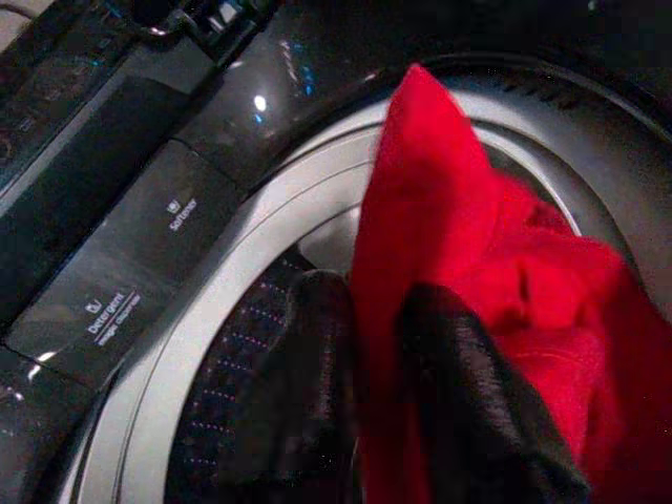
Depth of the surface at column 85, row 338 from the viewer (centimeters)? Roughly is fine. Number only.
30
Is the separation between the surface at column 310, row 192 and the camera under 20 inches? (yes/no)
Yes
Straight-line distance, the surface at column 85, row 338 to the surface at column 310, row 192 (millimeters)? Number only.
224
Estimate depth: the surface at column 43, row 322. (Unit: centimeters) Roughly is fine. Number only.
28
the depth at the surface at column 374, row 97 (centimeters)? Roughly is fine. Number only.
35
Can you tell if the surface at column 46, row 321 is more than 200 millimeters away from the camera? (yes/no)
Yes
